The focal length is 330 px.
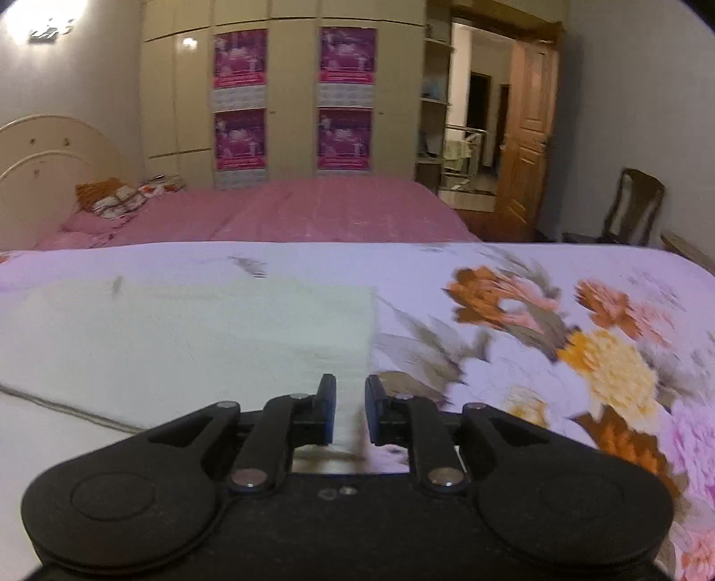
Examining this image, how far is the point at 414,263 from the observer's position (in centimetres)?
35.1

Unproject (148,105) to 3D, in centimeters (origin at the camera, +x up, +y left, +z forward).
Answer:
(146.4, 147.9, 175.9)

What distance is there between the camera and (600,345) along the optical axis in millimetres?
242

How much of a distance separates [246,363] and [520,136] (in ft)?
10.189

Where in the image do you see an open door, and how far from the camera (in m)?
(522, 147), 2.401 m

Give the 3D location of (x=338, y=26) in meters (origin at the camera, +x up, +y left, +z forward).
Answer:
(1.859, 0.085, 1.628)

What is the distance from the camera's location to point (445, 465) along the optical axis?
0.061 meters

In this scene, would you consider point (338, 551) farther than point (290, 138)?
No

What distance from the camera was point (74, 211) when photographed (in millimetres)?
1233

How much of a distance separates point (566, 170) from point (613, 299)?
252.5 cm

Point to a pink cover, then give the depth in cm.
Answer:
(289, 210), 129.8 cm

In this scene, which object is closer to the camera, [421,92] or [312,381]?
[312,381]

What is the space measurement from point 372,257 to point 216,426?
30.1cm

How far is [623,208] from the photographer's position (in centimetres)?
152.2

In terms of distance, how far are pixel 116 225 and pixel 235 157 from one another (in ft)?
3.590

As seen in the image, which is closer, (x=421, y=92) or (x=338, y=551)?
(x=338, y=551)

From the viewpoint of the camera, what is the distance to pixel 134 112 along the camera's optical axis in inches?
66.35

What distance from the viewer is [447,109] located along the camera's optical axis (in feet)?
7.617

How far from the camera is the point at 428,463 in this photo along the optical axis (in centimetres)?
6.2

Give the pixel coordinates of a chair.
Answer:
(634, 210)
